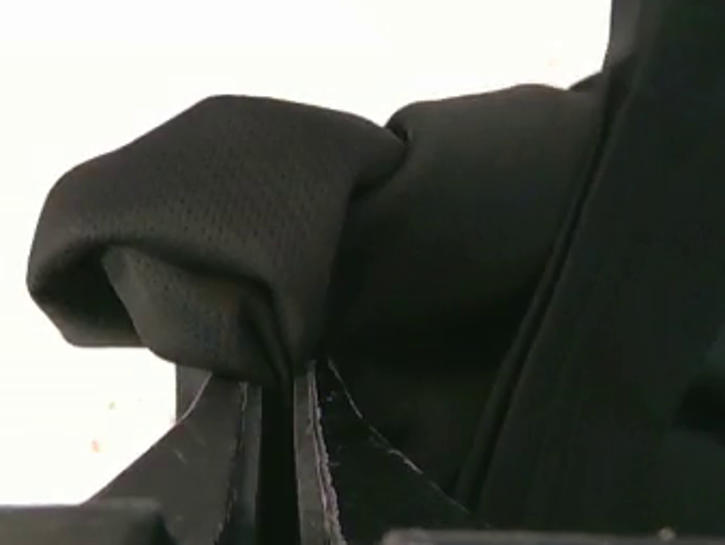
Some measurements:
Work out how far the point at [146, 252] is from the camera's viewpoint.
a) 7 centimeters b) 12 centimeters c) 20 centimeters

b

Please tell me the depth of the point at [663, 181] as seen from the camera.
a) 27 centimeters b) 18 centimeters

b

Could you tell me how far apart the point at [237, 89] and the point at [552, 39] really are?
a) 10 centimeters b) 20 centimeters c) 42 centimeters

b

